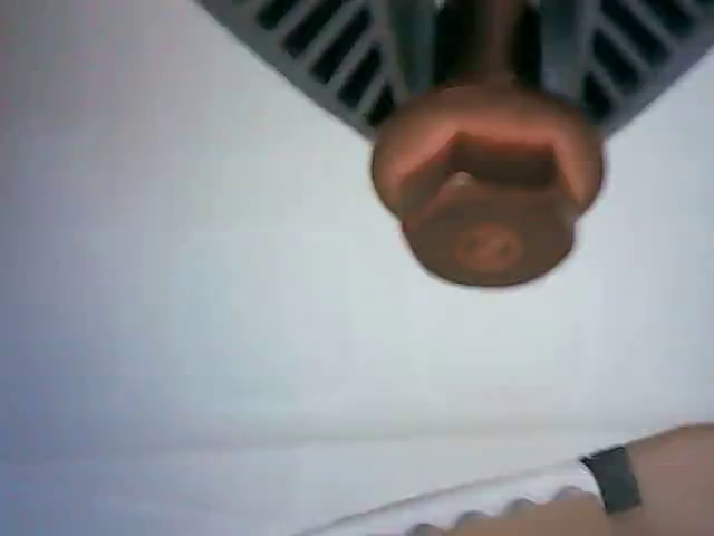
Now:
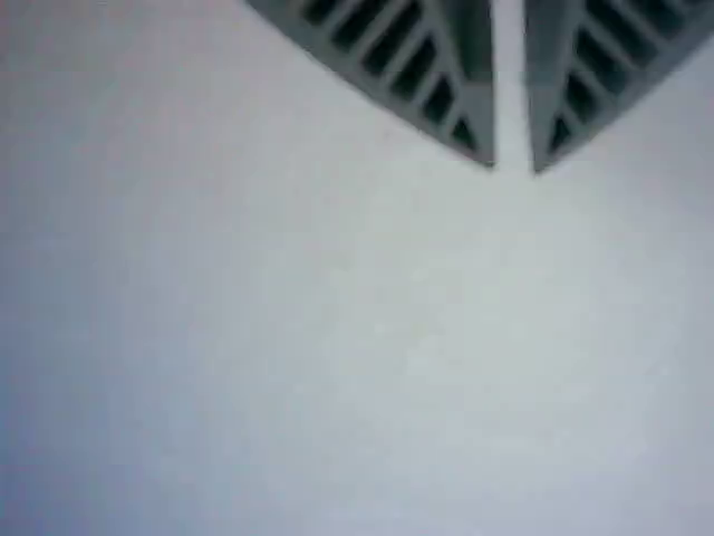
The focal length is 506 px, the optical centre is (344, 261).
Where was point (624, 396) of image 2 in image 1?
[488, 398]
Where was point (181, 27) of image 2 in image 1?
[175, 202]
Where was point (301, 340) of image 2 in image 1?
[297, 401]
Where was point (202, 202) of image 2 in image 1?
[222, 329]
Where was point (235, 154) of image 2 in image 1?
[234, 291]
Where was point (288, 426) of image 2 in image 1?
[299, 450]
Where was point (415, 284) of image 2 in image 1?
[358, 354]
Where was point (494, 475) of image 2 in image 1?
[415, 455]
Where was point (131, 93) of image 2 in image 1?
[158, 262]
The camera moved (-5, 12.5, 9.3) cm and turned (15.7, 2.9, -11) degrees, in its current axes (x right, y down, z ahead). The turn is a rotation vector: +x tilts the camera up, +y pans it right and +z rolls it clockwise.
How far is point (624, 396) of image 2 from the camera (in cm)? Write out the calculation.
Same point in image 1: (488, 398)
Lens distortion: small
With the camera's turn undone = (488, 398) rotated by (-15.7, -2.9, 11) degrees = (431, 587)
Shift in x = 431 - 624 = -193 px
Pixels from centre = 431 - 344 = 87 px
Depth = (focal length * move right - pixels from centre * move ahead) / shift = (506 * (-5) - 87 * 9.3) / (-193) = (-2530 - 809.1) / (-193) = -3339.1 / (-193) = 17.3 cm
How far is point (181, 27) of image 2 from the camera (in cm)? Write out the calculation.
Same point in image 1: (175, 202)
Lens distortion: small
With the camera's turn undone = (175, 202) rotated by (-15.7, -2.9, 11) degrees = (148, 307)
Shift in y = 307 - 27 = 280 px
Pixels from centre = 307 - 261 = 46 px
Depth = (focal length * move down - pixels from centre * move ahead) / shift = (506 * 12.5 - 46 * 9.3) / 280 = (6325 - 427.8) / 280 = 5897.2 / 280 = 21.1 cm
